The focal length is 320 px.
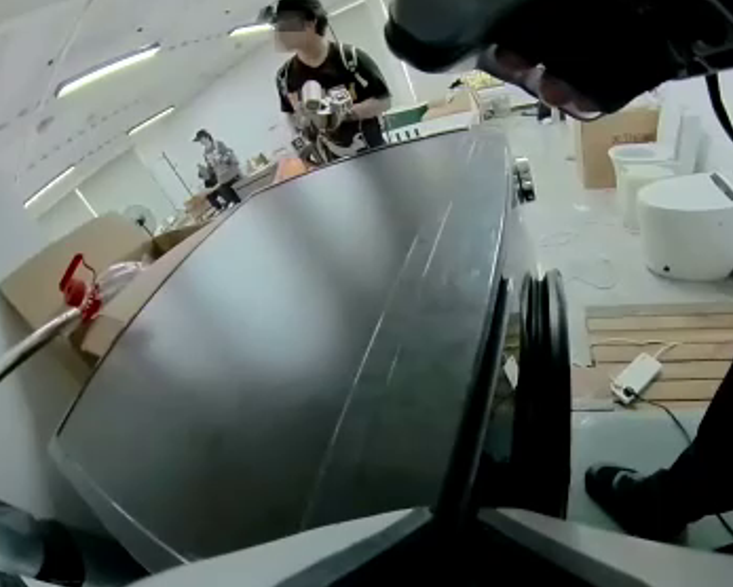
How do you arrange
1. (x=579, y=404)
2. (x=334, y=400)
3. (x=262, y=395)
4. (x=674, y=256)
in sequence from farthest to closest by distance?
(x=674, y=256) > (x=579, y=404) > (x=262, y=395) > (x=334, y=400)

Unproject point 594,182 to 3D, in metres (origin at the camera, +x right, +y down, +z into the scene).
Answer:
(1.831, -1.026, 2.211)

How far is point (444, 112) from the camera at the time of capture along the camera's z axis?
14.331 ft

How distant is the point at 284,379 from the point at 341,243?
152 millimetres

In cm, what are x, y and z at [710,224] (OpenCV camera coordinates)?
(159.0, -43.1, 97.7)

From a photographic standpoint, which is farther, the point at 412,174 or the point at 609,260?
the point at 609,260

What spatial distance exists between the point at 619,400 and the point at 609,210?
1.742 metres

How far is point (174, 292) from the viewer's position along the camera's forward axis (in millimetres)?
463

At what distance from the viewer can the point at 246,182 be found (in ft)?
18.319

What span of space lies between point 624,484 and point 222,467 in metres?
0.988

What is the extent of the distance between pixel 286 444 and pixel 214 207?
6976mm

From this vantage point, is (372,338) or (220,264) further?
(220,264)

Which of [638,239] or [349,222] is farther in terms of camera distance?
[638,239]

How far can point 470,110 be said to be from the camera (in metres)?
4.016

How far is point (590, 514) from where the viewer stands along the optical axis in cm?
62.8

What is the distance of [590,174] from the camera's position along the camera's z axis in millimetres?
2196

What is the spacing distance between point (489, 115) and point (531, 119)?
64.7 cm

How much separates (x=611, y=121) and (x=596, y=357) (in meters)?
1.999

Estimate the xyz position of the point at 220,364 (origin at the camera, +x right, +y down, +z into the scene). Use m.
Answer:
(-0.118, 0.053, 0.251)

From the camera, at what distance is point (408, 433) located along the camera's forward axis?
0.430 ft

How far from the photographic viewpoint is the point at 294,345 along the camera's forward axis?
0.222 metres

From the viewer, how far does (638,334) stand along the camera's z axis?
108.8 centimetres

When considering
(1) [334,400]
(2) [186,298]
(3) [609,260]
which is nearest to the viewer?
(1) [334,400]
